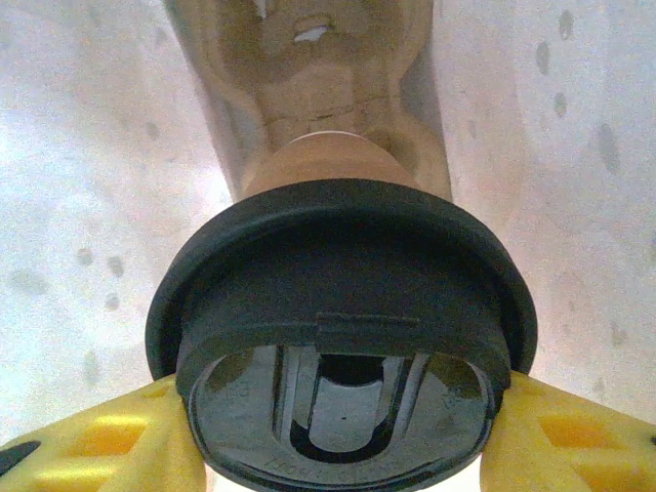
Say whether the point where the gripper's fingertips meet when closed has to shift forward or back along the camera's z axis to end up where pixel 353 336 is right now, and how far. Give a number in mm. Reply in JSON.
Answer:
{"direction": "back", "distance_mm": 25}

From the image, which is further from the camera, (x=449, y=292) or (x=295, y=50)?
(x=295, y=50)

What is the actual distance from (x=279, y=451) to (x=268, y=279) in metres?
0.043

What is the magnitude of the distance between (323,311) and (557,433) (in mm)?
42

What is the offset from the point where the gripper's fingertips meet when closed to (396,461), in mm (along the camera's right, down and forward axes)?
(14, 16, 2)

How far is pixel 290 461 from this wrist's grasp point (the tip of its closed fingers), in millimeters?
20

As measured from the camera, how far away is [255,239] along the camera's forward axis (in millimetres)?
83

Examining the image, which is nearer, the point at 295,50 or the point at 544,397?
the point at 544,397

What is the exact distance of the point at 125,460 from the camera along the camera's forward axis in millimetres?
65

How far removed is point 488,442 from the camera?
92mm

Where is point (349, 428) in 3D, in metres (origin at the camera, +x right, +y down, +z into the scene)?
(0.004, 0.040, 0.088)

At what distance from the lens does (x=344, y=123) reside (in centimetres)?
19.5

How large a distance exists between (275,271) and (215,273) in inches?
0.63

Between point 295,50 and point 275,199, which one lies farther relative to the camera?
point 295,50

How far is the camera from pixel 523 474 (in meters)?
0.073

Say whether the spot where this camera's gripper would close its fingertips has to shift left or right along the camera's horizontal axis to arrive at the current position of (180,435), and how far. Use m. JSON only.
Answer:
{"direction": "left", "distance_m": 0.033}

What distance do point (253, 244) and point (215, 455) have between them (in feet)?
0.161

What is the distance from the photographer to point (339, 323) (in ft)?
0.223

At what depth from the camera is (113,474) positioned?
62 mm

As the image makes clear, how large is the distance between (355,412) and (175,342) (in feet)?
0.149

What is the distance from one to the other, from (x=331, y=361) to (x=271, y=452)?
0.033 metres

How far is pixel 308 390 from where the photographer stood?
0.081m

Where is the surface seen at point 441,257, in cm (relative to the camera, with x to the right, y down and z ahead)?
(2.3, 0.2, 8.7)

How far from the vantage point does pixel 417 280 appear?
7.9cm

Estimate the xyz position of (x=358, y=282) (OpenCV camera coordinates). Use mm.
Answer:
(5, 7, 75)
